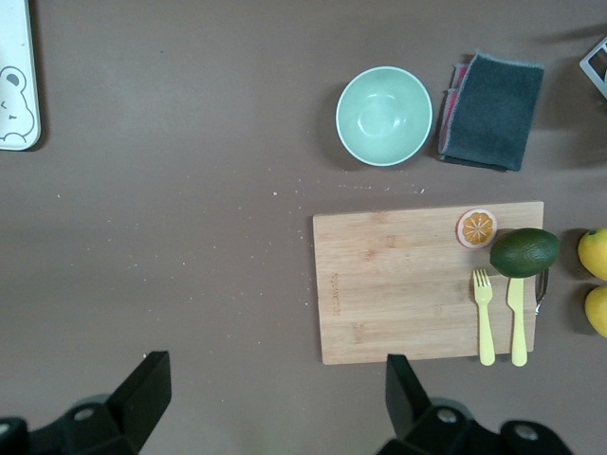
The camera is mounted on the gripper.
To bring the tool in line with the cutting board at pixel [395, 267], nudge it right.
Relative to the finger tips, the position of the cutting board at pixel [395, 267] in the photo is higher.
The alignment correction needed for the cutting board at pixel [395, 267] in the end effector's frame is 145 mm to the right and 40 mm down.
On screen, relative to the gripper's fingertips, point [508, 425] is lower.
